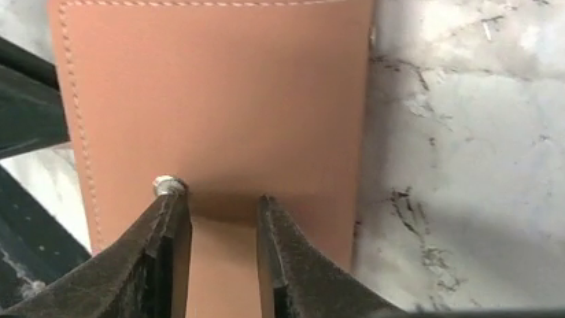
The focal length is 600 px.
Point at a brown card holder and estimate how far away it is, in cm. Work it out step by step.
Position in the image: (211, 73)
Endpoints: (70, 132), (360, 157)
Size in pixels = sqrt((360 - 70)^2 + (157 - 132)^2) = 291 px
Physical size ≈ 7.1 cm
Distance from the camera = focal length * physical size / size in pixels = 600 * 7.1 / 291 = 14.6 cm
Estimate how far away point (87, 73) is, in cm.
14.1
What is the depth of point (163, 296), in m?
0.103
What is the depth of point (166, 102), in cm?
14.0
